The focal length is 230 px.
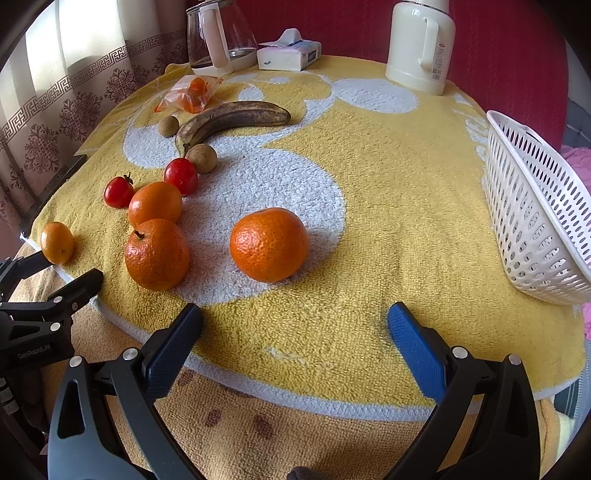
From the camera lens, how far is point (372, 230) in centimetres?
13.6

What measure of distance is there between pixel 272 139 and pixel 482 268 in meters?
0.206

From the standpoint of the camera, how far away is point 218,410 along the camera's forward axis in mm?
83

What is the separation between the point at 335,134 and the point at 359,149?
0.032m

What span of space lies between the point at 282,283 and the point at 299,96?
254 millimetres

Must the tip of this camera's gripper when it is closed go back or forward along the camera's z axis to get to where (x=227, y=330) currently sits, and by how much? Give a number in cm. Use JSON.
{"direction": "back", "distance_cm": 2.5}

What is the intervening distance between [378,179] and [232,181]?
4.46 inches

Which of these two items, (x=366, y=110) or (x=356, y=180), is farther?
(x=366, y=110)

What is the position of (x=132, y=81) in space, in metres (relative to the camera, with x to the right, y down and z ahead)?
(-0.528, -0.533, 0.462)

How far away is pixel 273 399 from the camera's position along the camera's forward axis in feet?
0.277

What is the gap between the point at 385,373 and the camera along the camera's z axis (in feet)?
0.284

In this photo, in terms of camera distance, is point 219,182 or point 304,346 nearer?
point 304,346

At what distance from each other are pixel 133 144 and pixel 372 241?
1.005ft

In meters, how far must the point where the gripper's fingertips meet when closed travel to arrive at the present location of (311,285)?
0.020

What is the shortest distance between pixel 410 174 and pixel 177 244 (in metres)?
0.178

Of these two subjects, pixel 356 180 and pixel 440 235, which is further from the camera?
pixel 356 180

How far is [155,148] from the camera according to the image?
0.212 m

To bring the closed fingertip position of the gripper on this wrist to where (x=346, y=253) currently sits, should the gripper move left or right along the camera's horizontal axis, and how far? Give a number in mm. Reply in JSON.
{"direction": "right", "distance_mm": 30}

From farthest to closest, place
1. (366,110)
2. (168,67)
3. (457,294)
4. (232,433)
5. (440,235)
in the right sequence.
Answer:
1. (168,67)
2. (366,110)
3. (440,235)
4. (457,294)
5. (232,433)

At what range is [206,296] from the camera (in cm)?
11.4

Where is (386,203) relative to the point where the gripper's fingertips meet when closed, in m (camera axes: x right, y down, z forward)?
(0.065, -0.064, 0.019)

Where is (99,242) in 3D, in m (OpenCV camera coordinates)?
(-0.161, 0.000, 0.139)

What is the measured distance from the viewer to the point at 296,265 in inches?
4.26

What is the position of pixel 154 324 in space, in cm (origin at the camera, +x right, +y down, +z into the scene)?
(-7.7, 4.6, 10.4)

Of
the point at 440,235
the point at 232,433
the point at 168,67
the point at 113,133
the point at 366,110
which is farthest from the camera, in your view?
the point at 168,67

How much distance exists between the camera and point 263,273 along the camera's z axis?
4.05 inches

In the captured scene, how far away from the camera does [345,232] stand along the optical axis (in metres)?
0.137
